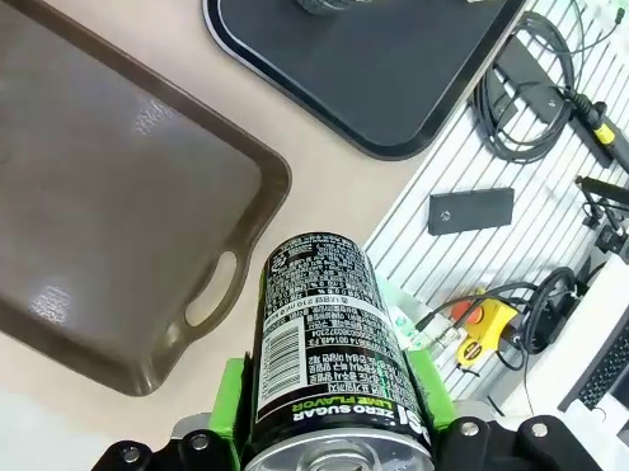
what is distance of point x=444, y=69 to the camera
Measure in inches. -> Approx. 17.3 inches
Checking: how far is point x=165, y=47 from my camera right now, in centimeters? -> Approx. 36.0 centimeters
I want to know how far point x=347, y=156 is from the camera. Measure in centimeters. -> Approx. 44.2 centimeters
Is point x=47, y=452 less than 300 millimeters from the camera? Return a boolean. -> False
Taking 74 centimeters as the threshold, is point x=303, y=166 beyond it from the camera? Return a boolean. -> False
